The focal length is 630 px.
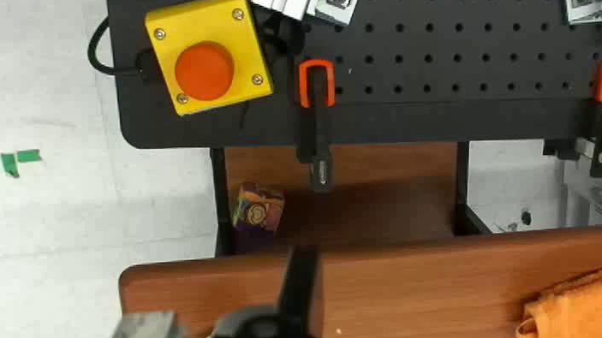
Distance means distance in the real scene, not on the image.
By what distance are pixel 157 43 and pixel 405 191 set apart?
0.911 m

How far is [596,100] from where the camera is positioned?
1.809ft

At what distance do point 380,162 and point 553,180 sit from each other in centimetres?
44.0

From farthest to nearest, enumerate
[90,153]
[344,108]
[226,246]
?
[90,153], [226,246], [344,108]

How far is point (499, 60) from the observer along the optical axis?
0.533 meters

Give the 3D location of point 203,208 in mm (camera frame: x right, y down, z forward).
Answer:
(-200, 84, 1349)

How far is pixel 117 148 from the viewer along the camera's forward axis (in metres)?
1.291

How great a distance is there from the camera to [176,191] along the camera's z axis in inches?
52.39

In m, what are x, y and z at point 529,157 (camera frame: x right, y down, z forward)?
(0.522, -0.029, 1.387)

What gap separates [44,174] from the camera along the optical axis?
51.08 inches

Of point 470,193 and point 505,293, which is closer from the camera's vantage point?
point 505,293

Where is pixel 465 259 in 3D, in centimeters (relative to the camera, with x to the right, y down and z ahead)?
(15.9, 8.8, 59.1)

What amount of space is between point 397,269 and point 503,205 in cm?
91.5

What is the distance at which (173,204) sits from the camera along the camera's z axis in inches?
52.71

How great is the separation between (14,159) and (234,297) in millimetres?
869

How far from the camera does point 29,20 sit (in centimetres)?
120.4

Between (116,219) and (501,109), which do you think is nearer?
(501,109)

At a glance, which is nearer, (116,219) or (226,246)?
(226,246)

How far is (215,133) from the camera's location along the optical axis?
1.813ft

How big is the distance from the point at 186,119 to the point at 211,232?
841 mm

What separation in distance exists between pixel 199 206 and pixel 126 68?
84.2cm

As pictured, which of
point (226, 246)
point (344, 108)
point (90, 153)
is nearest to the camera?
point (344, 108)

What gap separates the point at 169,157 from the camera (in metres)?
1.306
